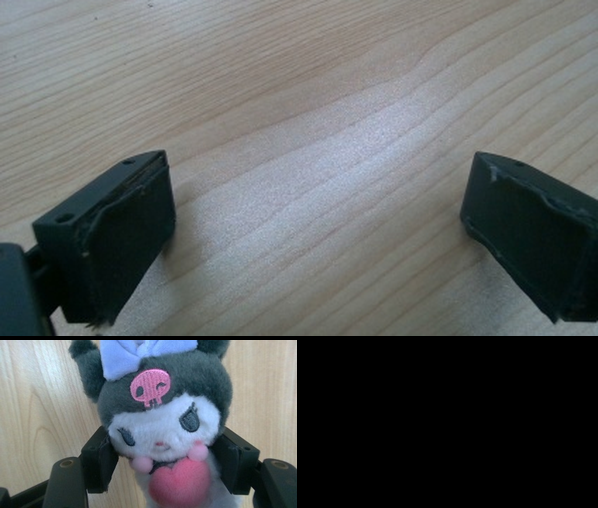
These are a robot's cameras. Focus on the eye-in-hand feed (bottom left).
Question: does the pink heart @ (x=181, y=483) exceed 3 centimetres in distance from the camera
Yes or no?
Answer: yes

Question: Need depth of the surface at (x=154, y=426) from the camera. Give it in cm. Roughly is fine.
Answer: ~7 centimetres

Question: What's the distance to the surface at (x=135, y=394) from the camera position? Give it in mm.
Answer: ~67 millimetres

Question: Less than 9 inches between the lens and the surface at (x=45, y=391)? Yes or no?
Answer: yes

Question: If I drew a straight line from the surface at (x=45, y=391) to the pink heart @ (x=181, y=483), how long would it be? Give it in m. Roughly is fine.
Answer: ~0.12 metres

